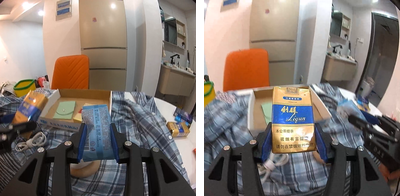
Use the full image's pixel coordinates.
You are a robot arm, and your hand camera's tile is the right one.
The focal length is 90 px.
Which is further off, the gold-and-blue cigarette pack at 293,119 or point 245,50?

point 245,50

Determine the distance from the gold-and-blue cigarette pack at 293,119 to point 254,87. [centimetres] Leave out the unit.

56.6

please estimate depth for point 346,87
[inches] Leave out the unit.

81.0

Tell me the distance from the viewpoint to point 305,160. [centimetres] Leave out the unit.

18.6

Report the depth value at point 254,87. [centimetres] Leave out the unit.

56.6

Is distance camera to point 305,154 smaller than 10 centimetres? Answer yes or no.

no

